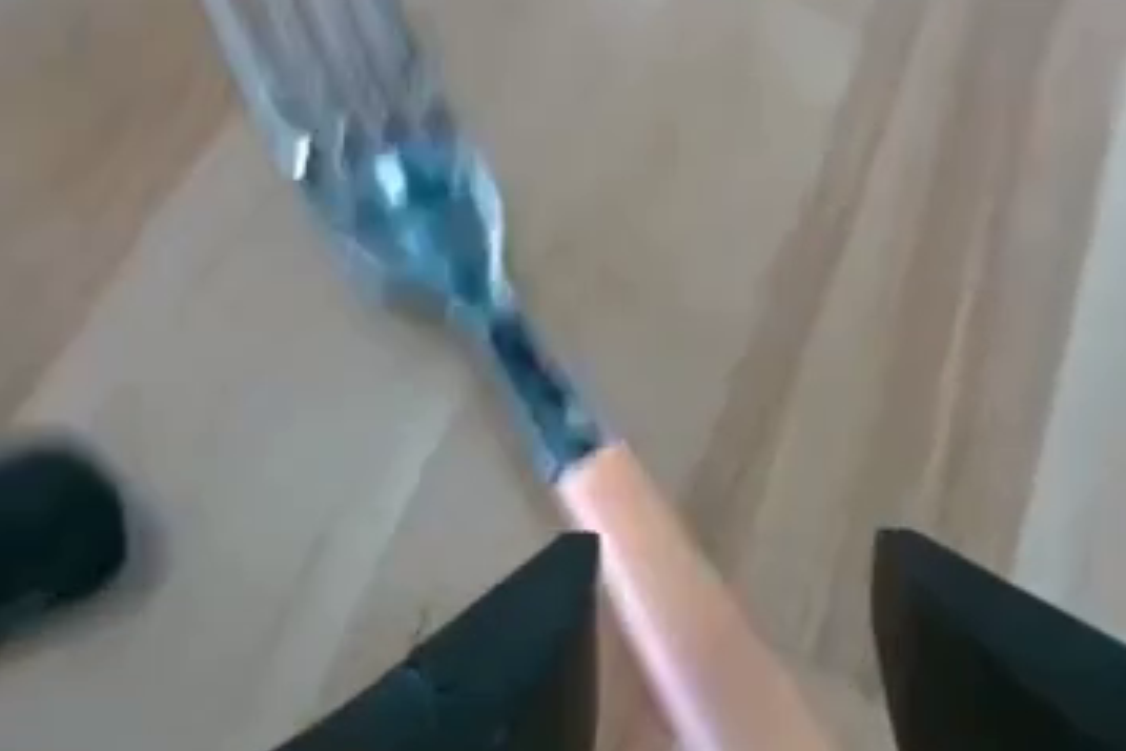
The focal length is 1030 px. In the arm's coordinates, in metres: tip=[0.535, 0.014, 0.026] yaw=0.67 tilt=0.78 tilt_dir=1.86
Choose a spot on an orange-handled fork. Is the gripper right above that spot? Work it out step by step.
Orange-handled fork: pixel (679, 613)
Going straight down, the gripper lands at: (673, 613)
Offset right in the picture ≈ 0.001 m
Offset up in the picture ≈ 0.000 m
Picture right, in the arm's axes = (cos(yaw), sin(yaw)) = (cos(0.67), sin(0.67)) = (0.784, 0.621)
Picture up, in the arm's axes = (-sin(yaw), cos(yaw)) = (-0.621, 0.784)
Move = offset right × picture right + offset up × picture up = 0.001 × (0.784, 0.621) + 0.000 × (-0.621, 0.784) = (0.001, 0.001) m
Goal = tip + move = (0.535, 0.014) + (0.001, 0.001) = (0.536, 0.015) m
Length of the move = √(0.001² + 0.001²) = 0.001 m
Lined up (within 0.02 m)? 0.001 < 0.02, so yes
